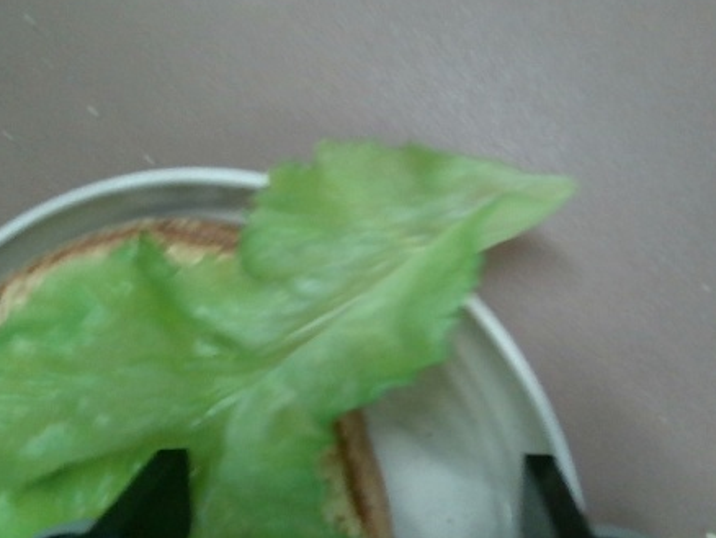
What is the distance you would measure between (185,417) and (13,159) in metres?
0.115

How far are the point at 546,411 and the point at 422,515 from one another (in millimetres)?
43

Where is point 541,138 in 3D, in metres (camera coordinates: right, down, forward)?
(0.052, -0.037, 0.174)

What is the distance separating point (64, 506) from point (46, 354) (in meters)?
0.034

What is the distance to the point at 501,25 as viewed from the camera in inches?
6.96

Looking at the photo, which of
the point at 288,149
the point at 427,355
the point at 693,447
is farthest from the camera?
the point at 288,149

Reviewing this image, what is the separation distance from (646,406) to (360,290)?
0.281ft

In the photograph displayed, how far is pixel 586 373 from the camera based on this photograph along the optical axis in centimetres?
16.9

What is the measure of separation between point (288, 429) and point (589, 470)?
8.4 centimetres

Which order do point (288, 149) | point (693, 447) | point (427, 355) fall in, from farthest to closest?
1. point (288, 149)
2. point (693, 447)
3. point (427, 355)

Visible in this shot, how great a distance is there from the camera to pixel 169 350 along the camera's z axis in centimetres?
14.8

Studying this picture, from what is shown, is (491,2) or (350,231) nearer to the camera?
(350,231)

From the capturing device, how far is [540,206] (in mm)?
156

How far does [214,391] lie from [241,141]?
0.080 m

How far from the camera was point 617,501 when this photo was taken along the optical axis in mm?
166

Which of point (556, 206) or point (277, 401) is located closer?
point (277, 401)

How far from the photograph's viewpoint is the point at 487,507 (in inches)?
6.50

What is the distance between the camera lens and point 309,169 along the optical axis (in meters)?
0.154

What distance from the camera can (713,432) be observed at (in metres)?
0.162

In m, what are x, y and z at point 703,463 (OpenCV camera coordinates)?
(0.091, 0.052, 0.162)

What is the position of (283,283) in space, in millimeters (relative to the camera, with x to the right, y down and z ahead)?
(-17, 3, 147)

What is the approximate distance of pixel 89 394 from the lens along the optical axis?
147mm

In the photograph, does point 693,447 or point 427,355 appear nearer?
point 427,355
